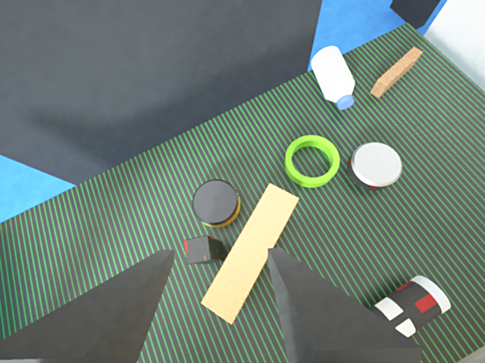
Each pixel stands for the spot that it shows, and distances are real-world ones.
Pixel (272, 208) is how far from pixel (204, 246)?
~0.107 meters
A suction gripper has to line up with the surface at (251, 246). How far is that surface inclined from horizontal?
~0 degrees
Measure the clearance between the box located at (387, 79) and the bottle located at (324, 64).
~0.043 meters
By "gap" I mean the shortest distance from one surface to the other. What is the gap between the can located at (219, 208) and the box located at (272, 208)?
~0.037 meters
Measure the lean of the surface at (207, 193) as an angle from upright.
~90 degrees
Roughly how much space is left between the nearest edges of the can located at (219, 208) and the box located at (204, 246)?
~0.026 meters
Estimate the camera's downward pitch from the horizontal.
~71 degrees
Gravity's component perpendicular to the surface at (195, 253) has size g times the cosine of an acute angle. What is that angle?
~0 degrees
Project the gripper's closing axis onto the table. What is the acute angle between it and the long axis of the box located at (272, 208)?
~58 degrees
